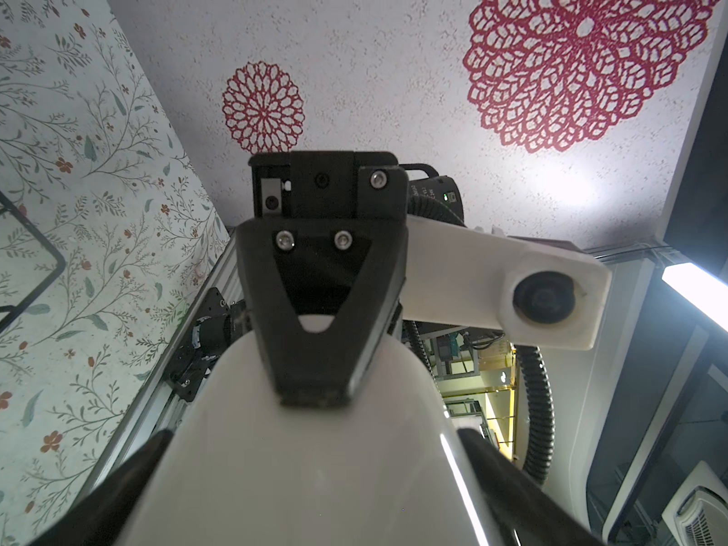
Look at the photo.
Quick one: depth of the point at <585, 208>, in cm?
~75.6cm
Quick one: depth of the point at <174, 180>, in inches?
~20.5in
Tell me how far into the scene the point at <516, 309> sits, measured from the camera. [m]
~0.138m
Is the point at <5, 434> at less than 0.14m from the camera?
no
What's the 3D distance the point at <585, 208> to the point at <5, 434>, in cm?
~99.7cm
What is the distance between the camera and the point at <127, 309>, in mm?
~374mm
